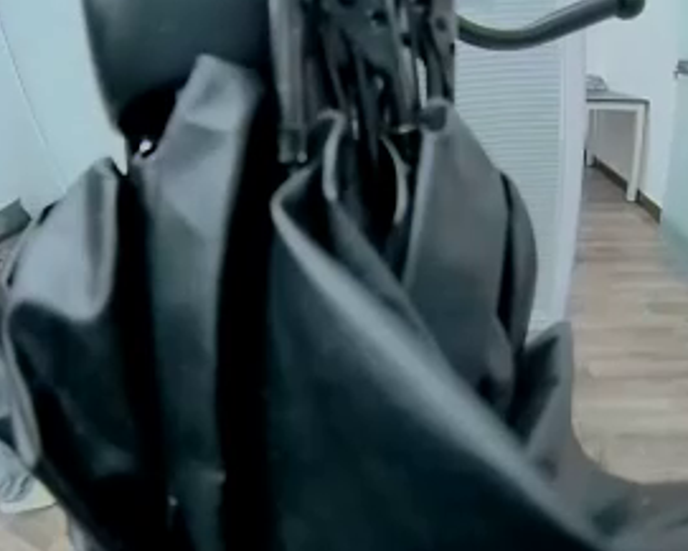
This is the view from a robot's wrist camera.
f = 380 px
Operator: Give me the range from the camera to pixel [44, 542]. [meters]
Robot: 0.95
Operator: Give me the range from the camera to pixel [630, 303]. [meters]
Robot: 1.55
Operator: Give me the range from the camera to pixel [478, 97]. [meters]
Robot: 1.20
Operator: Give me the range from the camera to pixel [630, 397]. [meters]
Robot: 1.12
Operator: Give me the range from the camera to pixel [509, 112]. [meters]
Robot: 1.20
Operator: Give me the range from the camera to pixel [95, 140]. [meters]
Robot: 1.55
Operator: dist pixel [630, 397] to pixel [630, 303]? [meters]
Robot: 0.62
